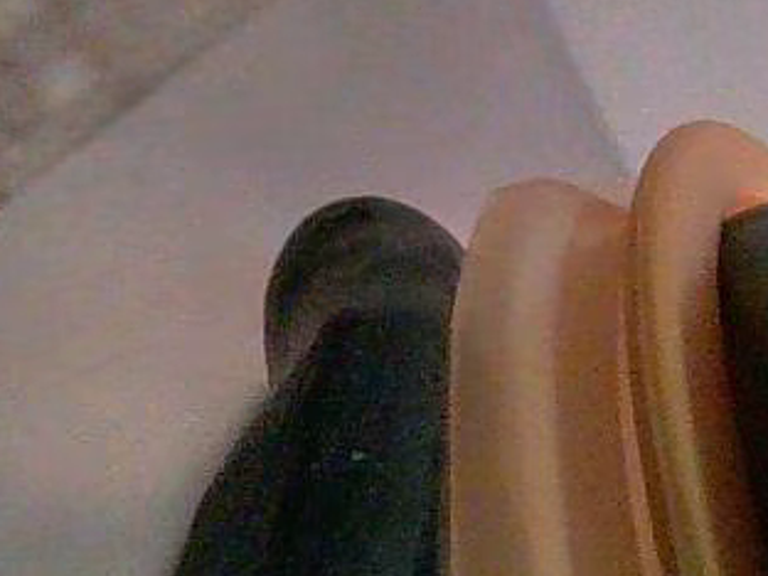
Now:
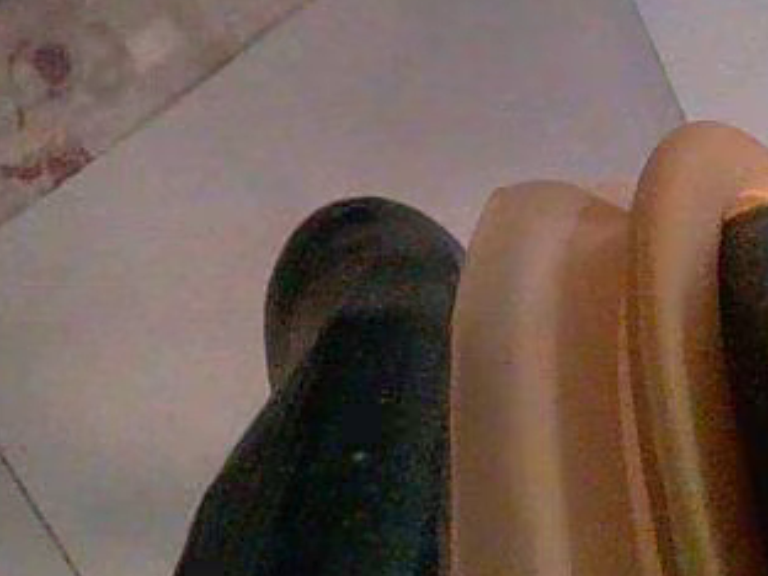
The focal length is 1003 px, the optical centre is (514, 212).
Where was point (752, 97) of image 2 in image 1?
[672, 117]
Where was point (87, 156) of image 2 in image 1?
[1, 195]
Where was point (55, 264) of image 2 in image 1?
out of view
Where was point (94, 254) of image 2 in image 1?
[12, 296]
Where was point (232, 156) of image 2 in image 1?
[151, 191]
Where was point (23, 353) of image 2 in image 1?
out of view
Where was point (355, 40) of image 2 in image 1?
[274, 70]
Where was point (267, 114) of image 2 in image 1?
[186, 147]
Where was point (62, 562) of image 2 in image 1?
out of view
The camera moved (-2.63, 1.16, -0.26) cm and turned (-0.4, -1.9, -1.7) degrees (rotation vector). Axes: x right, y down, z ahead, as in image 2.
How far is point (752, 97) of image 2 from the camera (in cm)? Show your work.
In image 1: (672, 117)
Lens distortion: small
Corrected for the turn = (672, 117) rotated by (0.4, 1.9, 1.7) degrees = (709, 115)
Shift in x = 709 − 752 = -43 px
Pixels from centre = 709 − 514 = 195 px
Depth = (focal length × move right − pixels from centre × move ahead) / shift = (1003 × (-2.63) − 195 × (-0.26)) / (-43) = (-2637.89 − (-50.7)) / (-43) = -2587.19 / (-43) = 60.2 cm
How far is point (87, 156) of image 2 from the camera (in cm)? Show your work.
In image 1: (1, 195)
Lens distortion: small
Corrected for the turn = (1, 195) rotated by (0.4, 1.9, 1.7) degrees = (43, 174)
Shift in x = 43 − 87 = -44 px
Pixels from centre = 43 − 514 = -471 px
Depth = (focal length × move right − pixels from centre × move ahead) / shift = (1003 × (-2.63) − (-471) × (-0.26)) / (-44) = (-2637.89 − 122.46) / (-44) = -2760.35 / (-44) = 62.7 cm
